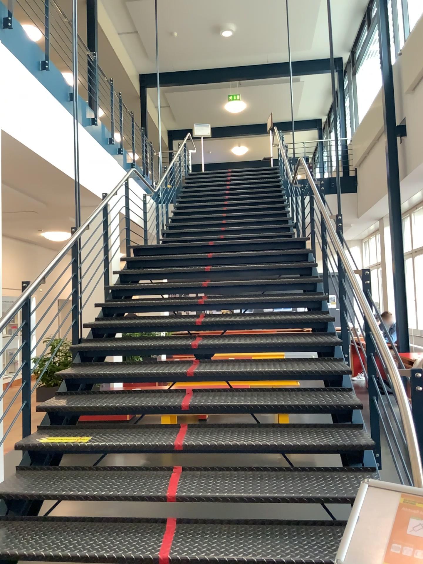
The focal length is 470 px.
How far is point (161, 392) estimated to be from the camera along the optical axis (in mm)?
3344

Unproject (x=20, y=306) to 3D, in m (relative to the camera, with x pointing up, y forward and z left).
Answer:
(-0.20, 3.12, 1.27)

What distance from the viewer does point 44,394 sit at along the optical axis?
3309 mm

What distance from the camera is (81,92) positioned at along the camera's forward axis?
4633mm

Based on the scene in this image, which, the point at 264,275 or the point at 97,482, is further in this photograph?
the point at 264,275

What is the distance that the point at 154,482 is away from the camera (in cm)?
259

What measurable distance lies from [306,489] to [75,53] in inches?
166

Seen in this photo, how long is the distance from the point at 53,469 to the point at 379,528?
6.86 feet

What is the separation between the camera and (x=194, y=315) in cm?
432

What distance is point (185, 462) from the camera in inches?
107

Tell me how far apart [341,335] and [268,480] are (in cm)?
155

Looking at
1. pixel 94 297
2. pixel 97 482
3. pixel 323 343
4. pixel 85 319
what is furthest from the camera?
pixel 94 297

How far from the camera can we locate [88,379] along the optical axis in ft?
11.5

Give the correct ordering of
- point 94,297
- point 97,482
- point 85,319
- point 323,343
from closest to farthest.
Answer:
1. point 97,482
2. point 323,343
3. point 85,319
4. point 94,297

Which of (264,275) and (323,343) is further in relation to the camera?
(264,275)

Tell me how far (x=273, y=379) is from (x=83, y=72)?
3.44 meters

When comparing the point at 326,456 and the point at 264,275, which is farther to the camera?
the point at 264,275

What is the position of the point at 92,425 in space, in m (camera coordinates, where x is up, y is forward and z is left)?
(-0.98, 3.08, 0.78)

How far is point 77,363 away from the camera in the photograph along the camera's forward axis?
3689mm

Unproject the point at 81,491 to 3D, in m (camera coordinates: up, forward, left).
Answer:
(-1.17, 2.55, 0.70)

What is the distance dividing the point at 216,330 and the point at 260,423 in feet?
3.97

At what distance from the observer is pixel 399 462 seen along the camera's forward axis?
2.38 m

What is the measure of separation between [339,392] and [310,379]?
27 centimetres
